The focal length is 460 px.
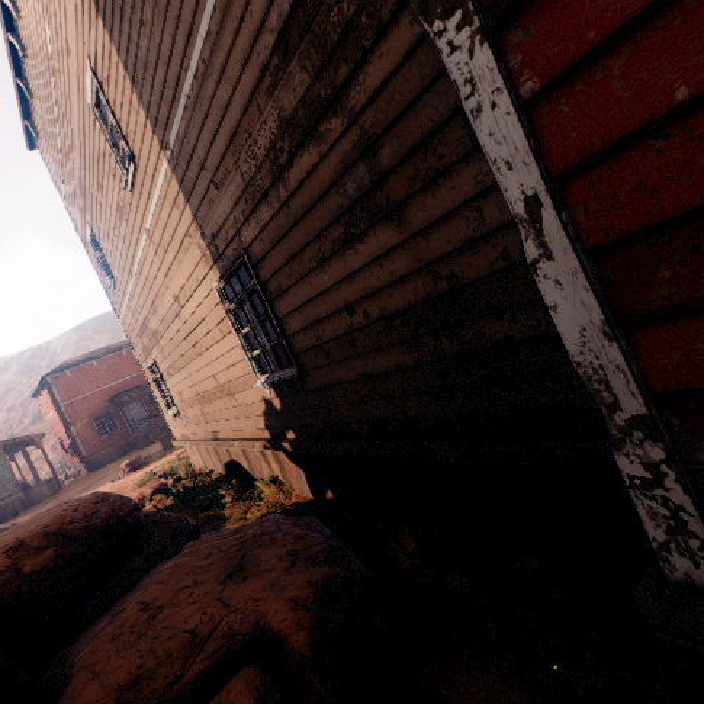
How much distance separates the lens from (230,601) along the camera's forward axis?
2856 mm

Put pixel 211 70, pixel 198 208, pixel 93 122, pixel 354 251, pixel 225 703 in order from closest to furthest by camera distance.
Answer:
pixel 225 703, pixel 354 251, pixel 211 70, pixel 198 208, pixel 93 122

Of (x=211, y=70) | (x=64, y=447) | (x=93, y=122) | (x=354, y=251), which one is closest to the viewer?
(x=354, y=251)

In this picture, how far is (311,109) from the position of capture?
329 cm

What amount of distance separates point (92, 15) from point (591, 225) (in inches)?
294

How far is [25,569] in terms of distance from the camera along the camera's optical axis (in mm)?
3214

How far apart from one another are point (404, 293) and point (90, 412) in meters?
33.5

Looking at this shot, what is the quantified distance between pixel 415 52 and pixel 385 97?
0.32 meters

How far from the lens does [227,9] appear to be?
11.8ft

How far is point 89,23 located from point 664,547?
8.25m

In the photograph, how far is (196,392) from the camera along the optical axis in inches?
376

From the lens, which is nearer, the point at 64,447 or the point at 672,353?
the point at 672,353

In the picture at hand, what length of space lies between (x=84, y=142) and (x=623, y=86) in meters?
10.4

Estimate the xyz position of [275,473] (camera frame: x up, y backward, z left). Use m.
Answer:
(-2.04, -7.85, 1.31)

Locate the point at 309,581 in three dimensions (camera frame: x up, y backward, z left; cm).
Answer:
(-143, -295, 27)

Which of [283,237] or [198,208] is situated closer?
[283,237]

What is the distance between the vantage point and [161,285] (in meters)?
8.44

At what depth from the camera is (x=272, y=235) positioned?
4464 mm

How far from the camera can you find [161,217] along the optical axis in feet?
22.6

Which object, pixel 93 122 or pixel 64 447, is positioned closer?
pixel 93 122

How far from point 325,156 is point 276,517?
3240 mm

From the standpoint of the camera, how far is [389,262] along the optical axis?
10.9ft

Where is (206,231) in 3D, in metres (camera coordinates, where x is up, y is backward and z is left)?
(1.52, -5.69, 1.83)
